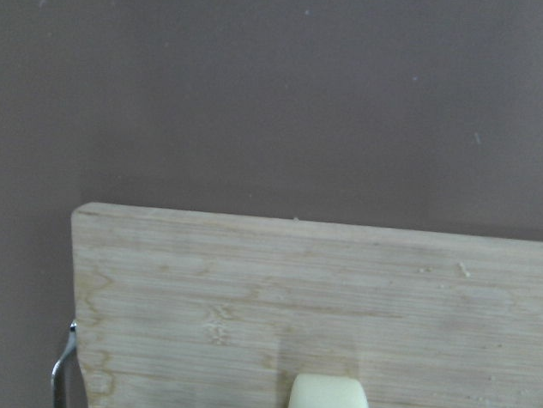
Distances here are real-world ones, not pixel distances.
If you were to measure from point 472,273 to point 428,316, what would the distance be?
30 mm

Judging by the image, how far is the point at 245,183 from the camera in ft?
0.650

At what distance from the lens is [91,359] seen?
21.3 centimetres

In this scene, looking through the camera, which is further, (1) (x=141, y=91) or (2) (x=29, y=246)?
(2) (x=29, y=246)

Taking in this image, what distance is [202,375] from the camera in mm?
211

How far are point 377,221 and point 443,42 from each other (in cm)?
8.8

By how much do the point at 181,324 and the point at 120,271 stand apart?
41 mm

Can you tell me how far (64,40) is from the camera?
0.616 feet

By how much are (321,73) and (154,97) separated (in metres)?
0.080

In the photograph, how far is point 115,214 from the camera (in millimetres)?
193

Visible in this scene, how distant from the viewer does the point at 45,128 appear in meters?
0.198

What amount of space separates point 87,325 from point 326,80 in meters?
0.174

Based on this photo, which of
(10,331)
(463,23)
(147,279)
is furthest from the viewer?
(10,331)

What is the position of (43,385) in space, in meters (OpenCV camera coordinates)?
(-0.133, 0.106, 0.231)

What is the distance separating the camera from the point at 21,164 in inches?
7.98

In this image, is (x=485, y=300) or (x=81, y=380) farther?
(x=81, y=380)

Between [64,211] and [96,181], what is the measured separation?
0.080 feet

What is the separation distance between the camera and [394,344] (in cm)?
20.0

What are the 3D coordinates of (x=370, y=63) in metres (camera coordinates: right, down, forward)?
(0.045, -0.065, 0.182)

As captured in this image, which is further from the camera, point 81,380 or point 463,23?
point 81,380

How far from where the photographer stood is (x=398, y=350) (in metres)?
0.200

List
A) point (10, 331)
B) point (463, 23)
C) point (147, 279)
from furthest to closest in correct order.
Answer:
point (10, 331) → point (147, 279) → point (463, 23)

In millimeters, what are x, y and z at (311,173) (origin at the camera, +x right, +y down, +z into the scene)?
(20, -15, 195)
